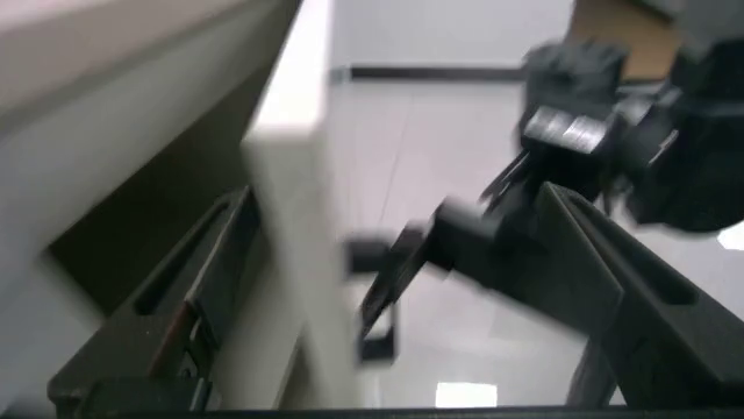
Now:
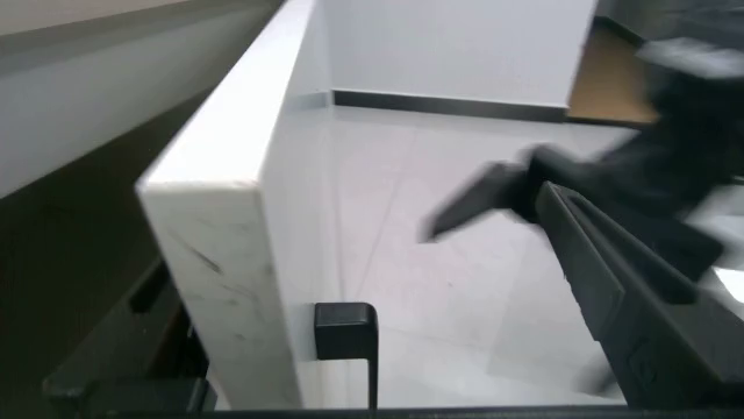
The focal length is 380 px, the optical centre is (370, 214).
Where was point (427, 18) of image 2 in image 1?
out of view
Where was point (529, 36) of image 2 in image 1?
out of view
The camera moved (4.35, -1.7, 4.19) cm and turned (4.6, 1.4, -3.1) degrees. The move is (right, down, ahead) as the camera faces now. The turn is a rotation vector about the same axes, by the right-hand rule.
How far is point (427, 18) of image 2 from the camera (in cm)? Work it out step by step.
Match in image 1: out of view, so can't triangulate
Estimated depth ~ 129.1 cm
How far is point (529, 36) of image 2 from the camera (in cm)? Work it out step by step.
Match in image 1: out of view, so can't triangulate
Estimated depth ~ 131.1 cm
